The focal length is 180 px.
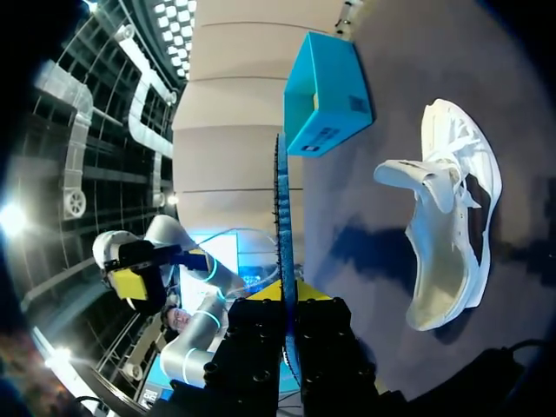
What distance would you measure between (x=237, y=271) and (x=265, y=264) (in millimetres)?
399

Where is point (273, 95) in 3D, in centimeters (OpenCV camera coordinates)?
(-18.9, -133.2, 174.0)

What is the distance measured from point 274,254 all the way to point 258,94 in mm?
1856

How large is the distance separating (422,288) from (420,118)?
0.27m

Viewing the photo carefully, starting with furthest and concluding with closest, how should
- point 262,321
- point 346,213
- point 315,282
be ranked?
point 315,282 → point 346,213 → point 262,321

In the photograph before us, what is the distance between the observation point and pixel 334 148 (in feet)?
1.87

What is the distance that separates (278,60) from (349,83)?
79.96 inches

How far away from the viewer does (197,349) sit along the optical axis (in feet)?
1.12

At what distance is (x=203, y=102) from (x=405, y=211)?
2082 millimetres

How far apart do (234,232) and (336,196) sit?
1564mm

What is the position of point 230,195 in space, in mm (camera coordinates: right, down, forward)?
(-622, -197, 1844)

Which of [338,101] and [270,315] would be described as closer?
[270,315]

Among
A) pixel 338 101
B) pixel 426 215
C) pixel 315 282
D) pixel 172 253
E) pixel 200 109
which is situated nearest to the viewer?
pixel 426 215

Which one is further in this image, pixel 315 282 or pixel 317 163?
pixel 315 282

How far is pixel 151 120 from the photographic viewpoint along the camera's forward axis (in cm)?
429.0

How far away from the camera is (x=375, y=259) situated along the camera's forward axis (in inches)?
15.20

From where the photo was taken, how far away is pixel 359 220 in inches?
17.91

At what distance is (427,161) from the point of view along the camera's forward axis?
0.15 m

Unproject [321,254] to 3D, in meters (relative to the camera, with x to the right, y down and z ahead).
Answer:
(0.126, 0.168, 0.727)

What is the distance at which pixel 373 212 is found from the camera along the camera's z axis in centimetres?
39.7

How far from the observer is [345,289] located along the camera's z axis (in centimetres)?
52.0

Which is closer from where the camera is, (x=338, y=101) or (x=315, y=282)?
(x=338, y=101)

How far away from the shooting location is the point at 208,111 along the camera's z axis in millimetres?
1550
